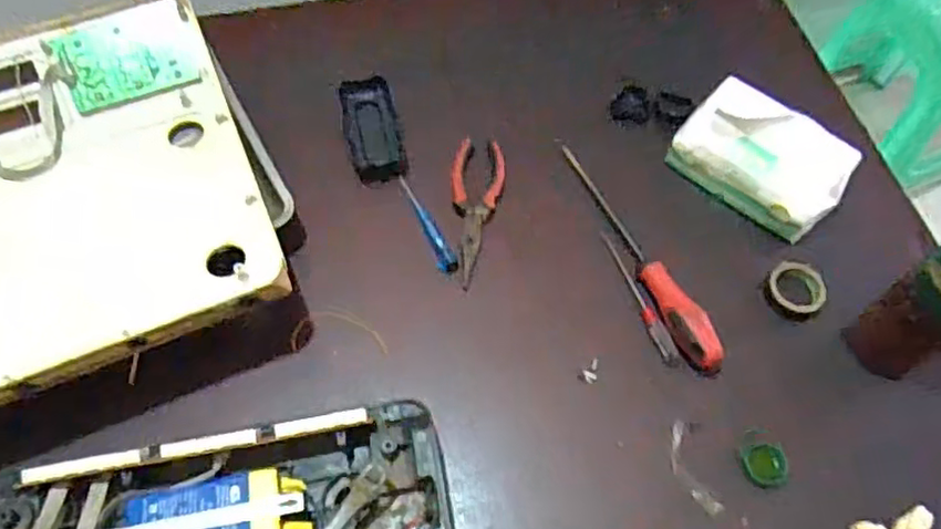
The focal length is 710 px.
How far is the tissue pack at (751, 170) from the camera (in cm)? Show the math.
Edge pixels: (690, 114), (837, 206)
True size across the line of sight: about 16.0 cm
Size in pixels = sqrt((837 - 690)^2 + (206 - 114)^2) = 173 px
Depth = focal length * true size / size in pixels = 710 * 16.0 / 173 = 65.7 cm
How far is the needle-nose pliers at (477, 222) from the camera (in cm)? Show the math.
Edge pixels: (468, 138), (468, 290)
True size across the line of sight: about 14.1 cm
Size in pixels = 290 - 138 = 152 px
Depth = focal length * true size / size in pixels = 710 * 14.1 / 152 = 65.9 cm
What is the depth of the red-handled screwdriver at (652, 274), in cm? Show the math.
Edge pixels: (565, 145), (700, 371)
True size across the line of sight: about 23.5 cm
Size in pixels = sqrt((700 - 565)^2 + (371 - 145)^2) = 263 px
Depth = focal length * true size / size in pixels = 710 * 23.5 / 263 = 63.4 cm
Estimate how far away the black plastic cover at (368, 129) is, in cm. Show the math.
Edge pixels: (360, 79), (384, 182)
True size across the line of sight: about 10.5 cm
Size in pixels = sqrt((384 - 360)^2 + (182 - 79)^2) = 106 px
Depth = focal length * true size / size in pixels = 710 * 10.5 / 106 = 70.3 cm
